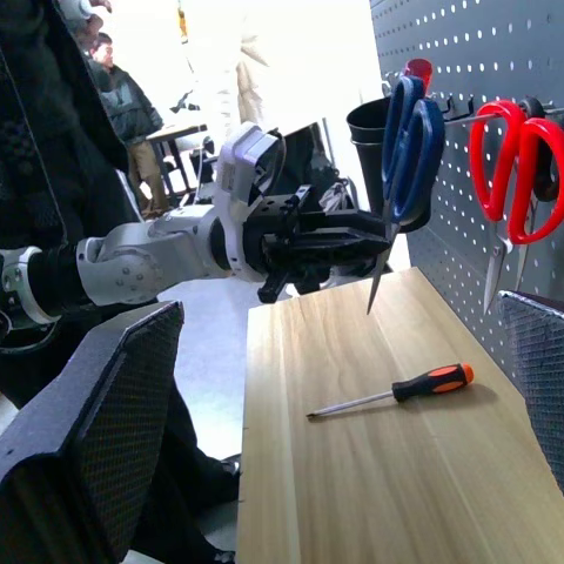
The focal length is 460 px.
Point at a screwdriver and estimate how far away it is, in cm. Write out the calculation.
Position in the image: (448, 378)
Opposite edges: (308, 413), (473, 372)
Size in the image = sqrt((473 - 308)**2 + (413 - 372)**2) = 170 px
True size ~ 17.8 cm
Depth = focal length * true size / size in the image = 460 * 17.8 / 170 = 48.2 cm
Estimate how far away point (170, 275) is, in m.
0.397
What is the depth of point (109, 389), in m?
0.066
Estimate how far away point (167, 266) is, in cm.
39.1
